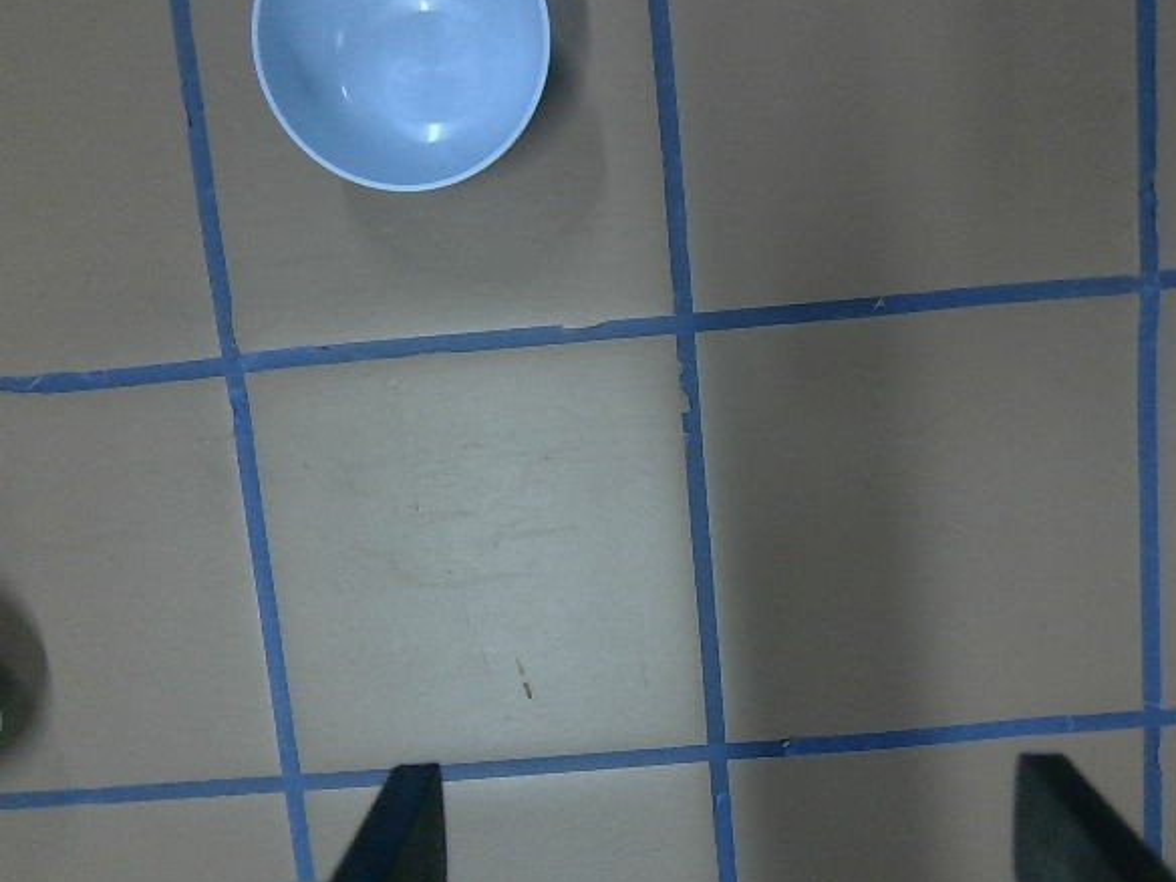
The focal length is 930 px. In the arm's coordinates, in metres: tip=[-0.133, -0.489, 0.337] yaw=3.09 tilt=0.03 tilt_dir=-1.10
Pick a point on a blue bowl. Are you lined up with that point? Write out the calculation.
Blue bowl: pixel (403, 63)
Spot straight below the gripper: (687, 494)
Gap right in the image ≈ -0.138 m
Gap up in the image ≈ 0.222 m
Image right, in the arm's axes = (cos(yaw), sin(yaw)) = (cos(3.09), sin(3.09)) = (-0.999, 0.052)
Image up, in the arm's axes = (-sin(yaw), cos(yaw)) = (-0.052, -0.999)
Move = gap right × image right + gap up × image up = -0.138 × (-0.999, 0.052) + 0.222 × (-0.052, -0.999) = (0.126, -0.229) m
New position = tip + move = (-0.133, -0.489) + (0.126, -0.229) = (-0.007, -0.718) m
Length of the move = √(0.126² + (-0.229)²) = 0.261 m
Lined up (within 0.02 m)? 0.261 ≥ 0.02, so no
